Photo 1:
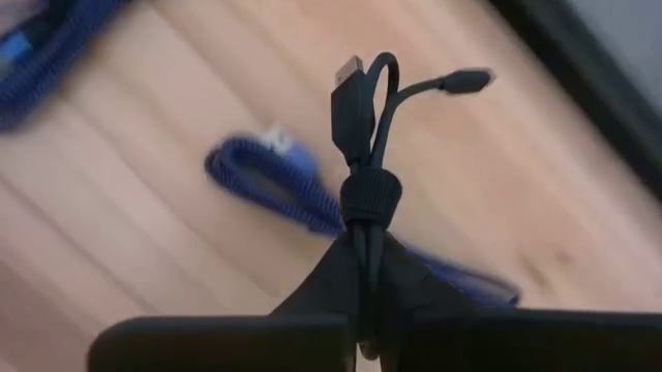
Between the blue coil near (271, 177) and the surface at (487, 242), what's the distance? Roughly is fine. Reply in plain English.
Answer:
Close to 11 cm.
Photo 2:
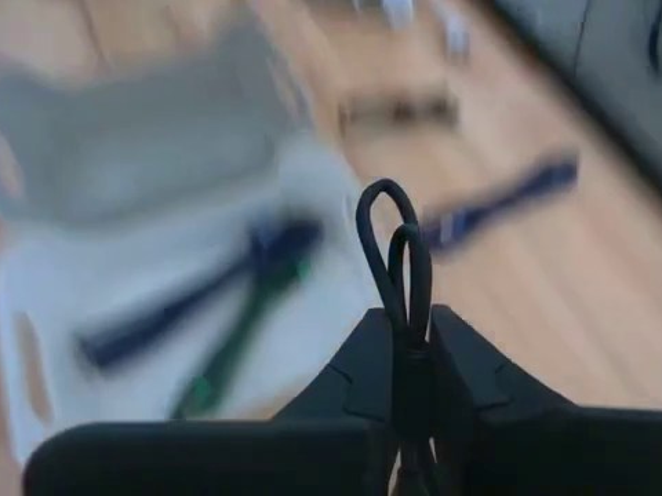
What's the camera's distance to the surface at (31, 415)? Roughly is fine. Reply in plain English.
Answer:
About 22 cm from the camera.
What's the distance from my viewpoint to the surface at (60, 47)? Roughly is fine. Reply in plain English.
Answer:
Depth: 43 cm.
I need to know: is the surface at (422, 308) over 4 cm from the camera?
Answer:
Yep
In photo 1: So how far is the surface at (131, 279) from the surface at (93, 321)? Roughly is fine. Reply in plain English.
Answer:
Looks like 2 cm.
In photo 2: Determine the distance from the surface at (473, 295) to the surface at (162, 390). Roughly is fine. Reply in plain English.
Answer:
They're about 22 cm apart.
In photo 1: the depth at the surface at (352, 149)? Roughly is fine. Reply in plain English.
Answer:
It's roughly 11 cm from the lens.
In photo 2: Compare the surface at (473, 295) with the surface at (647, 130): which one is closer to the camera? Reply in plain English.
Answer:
The surface at (473, 295) is nearer the lens.
